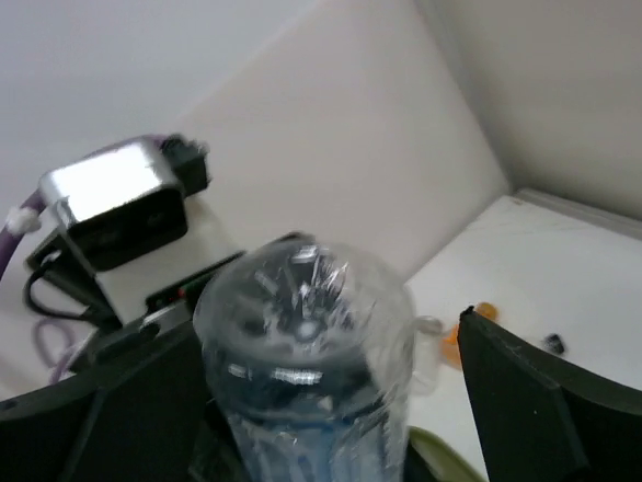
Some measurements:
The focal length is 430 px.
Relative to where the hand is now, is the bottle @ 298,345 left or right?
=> left
